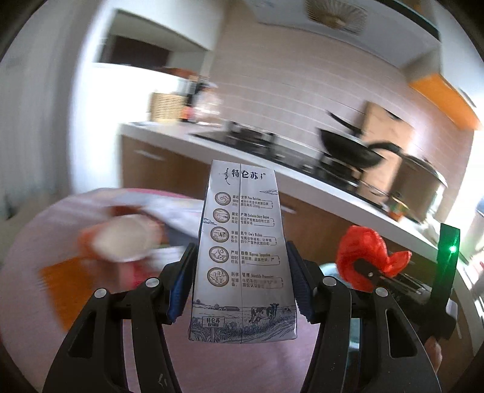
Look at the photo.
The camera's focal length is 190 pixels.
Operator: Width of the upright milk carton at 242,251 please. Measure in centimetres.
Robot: 5.2 centimetres, roughly.
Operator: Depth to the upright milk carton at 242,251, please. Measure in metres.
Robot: Around 0.106 metres.
